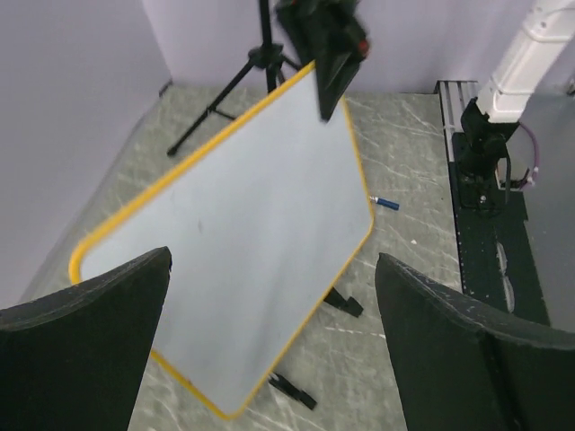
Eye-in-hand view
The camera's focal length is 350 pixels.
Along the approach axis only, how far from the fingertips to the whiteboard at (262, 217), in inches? about 6.0in
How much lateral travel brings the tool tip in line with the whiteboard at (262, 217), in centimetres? 2.1cm to the left
